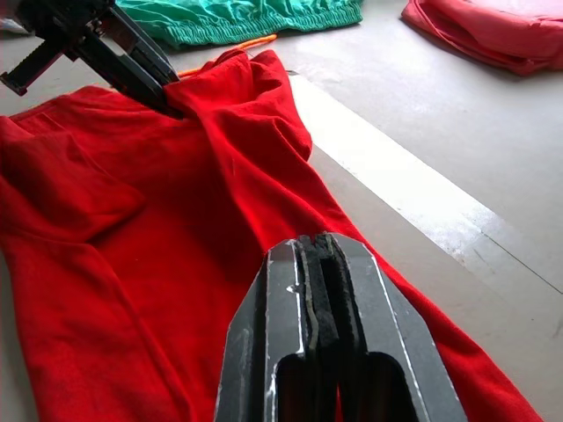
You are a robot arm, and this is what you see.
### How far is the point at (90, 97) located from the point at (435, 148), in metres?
Around 0.283 m, point to point.

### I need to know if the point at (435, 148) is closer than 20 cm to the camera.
no

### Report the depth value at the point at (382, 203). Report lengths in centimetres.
Around 24.0 cm.

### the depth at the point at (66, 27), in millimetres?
Estimated at 185 mm.

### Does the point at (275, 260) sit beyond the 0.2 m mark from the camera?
no

